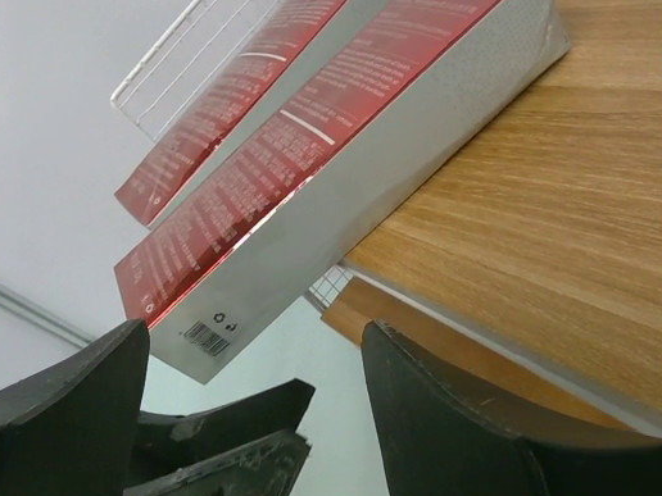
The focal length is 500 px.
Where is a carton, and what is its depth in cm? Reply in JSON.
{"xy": [474, 28], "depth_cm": 16.9}
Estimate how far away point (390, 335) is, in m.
0.123
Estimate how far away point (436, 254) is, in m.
0.174
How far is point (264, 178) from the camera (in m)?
0.191
